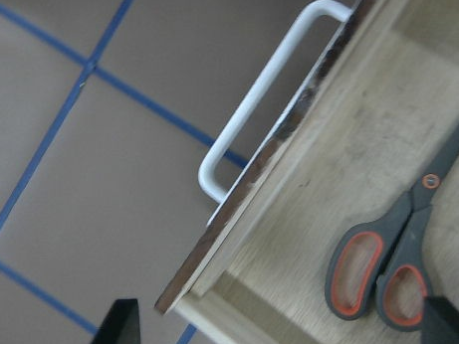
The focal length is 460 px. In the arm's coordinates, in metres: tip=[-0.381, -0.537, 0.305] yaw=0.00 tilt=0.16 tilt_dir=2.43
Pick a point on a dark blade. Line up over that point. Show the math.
Dark blade: pixel (423, 190)
Going straight down, the gripper lands at: (288, 215)
Gap right in the picture ≈ 0.099 m
Gap up in the picture ≈ 0.022 m
Picture right, in the arm's axes = (cos(yaw), sin(yaw)) = (cos(0.00), sin(0.00)) = (1.000, 0.000)
Picture up, in the arm's axes = (-sin(yaw), cos(yaw)) = (0.000, 1.000)
Move = gap right × picture right + gap up × picture up = 0.099 × (1.000, 0.000) + 0.022 × (0.000, 1.000) = (0.099, 0.022) m
Target = tip + move = (-0.381, -0.537) + (0.099, 0.022) = (-0.282, -0.515) m
Distance to move = √(0.099² + 0.022²) = 0.101 m
Lined up before the move (within 0.02 m)? 0.101 ≥ 0.02, so no
